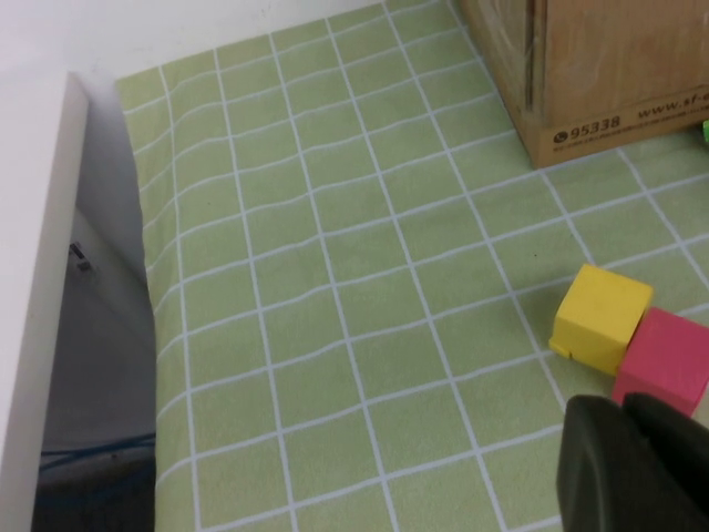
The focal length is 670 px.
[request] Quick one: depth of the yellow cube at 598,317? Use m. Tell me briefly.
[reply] Estimated at 0.325 metres.
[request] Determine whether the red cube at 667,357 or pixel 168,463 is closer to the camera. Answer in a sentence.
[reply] The red cube at 667,357 is closest.
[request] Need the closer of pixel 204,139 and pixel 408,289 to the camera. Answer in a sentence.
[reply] Pixel 408,289 sits closer.
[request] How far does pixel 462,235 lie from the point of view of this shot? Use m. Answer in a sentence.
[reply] It's roughly 0.416 metres from the lens.
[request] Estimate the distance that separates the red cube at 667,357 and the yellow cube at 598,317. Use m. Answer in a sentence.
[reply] They're about 0.035 metres apart.
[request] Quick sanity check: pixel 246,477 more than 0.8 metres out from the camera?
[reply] No
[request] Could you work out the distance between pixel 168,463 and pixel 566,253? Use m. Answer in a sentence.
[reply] It's about 0.256 metres.
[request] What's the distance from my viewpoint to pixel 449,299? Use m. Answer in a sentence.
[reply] That's 0.390 metres.
